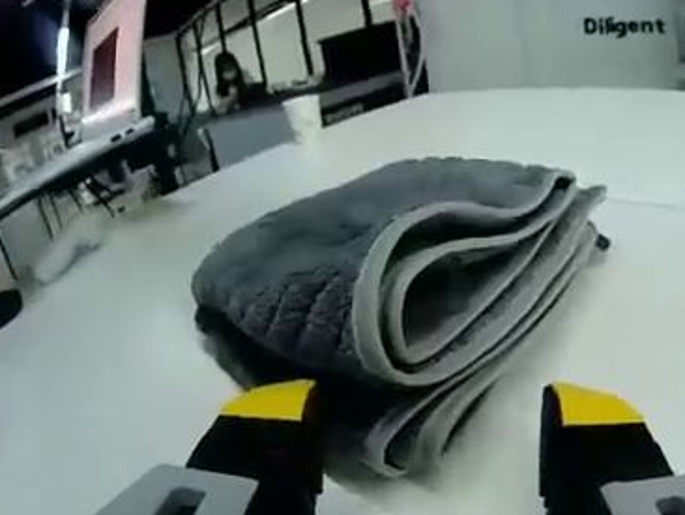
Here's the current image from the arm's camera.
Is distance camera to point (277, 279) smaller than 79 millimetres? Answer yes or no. no
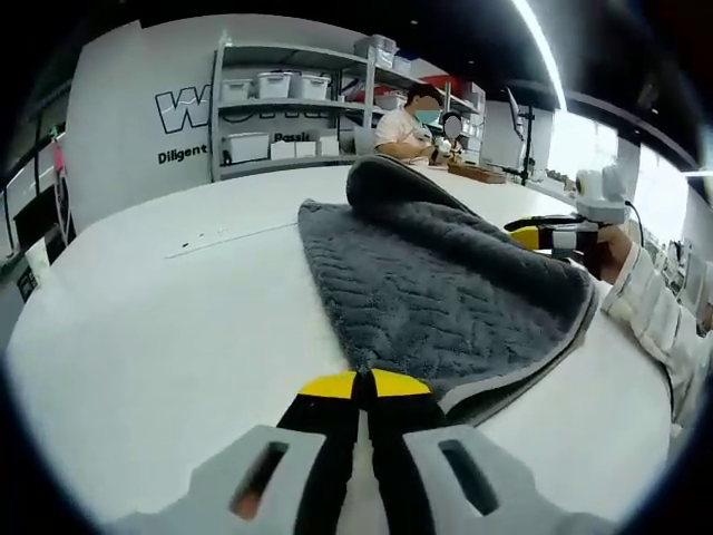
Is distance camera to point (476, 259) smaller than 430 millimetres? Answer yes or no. yes
